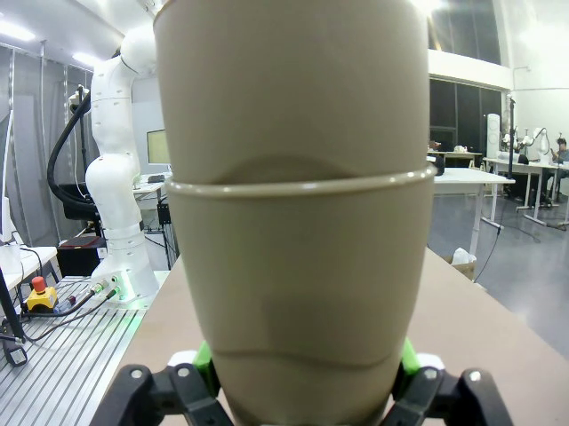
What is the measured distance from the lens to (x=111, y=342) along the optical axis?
62.0 centimetres

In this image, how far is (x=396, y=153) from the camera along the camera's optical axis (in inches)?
2.70

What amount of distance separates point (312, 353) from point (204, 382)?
0.040m

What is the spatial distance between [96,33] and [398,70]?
15.056 ft

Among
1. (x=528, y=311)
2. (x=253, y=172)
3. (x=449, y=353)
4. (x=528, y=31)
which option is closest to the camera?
(x=253, y=172)

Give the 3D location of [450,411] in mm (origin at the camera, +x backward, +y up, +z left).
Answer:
(-87, -66, -58)

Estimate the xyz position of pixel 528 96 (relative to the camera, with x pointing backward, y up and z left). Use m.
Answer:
(-4.376, 2.388, -4.562)

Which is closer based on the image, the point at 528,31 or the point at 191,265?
the point at 191,265

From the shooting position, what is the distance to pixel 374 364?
0.288 ft

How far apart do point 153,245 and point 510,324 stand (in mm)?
2458

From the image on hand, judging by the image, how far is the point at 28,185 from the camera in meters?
3.048

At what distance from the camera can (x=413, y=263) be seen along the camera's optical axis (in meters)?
0.082

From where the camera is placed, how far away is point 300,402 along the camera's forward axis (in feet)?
0.291

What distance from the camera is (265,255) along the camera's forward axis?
0.072 meters

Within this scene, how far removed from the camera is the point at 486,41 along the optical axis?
4.761 meters

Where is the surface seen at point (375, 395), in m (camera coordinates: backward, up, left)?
(-0.094, -0.058, -0.031)

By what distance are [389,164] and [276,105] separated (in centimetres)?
2.8

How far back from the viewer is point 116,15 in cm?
281.9

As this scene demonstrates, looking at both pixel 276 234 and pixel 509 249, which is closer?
pixel 276 234

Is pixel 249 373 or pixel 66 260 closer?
pixel 249 373

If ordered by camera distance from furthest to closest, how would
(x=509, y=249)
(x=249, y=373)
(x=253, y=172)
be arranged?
(x=509, y=249), (x=249, y=373), (x=253, y=172)

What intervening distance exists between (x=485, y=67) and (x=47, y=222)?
26.810ft

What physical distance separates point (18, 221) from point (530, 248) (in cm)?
587.3
